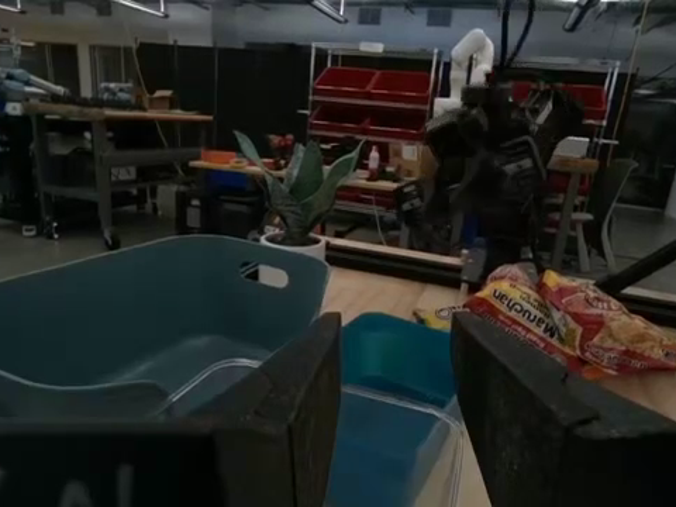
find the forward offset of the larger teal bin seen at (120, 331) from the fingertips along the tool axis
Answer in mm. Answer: 277 millimeters.
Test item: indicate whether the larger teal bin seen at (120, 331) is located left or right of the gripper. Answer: Left.
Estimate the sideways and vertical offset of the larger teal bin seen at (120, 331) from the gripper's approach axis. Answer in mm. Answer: Left by 238 millimeters and down by 155 millimeters.
